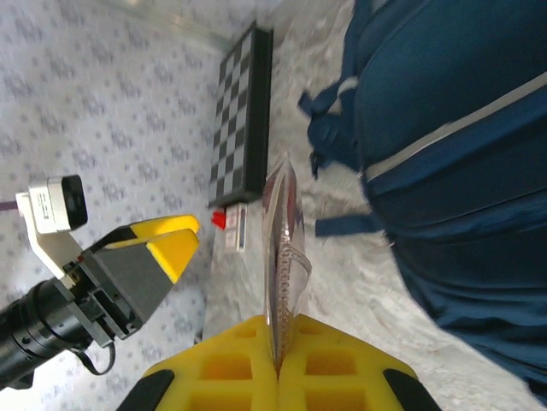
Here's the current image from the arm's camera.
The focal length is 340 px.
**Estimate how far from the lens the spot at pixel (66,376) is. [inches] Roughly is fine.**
roughly 26 in

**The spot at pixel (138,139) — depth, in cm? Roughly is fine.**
roughly 75 cm

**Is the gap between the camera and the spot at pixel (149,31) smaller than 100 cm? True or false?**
true

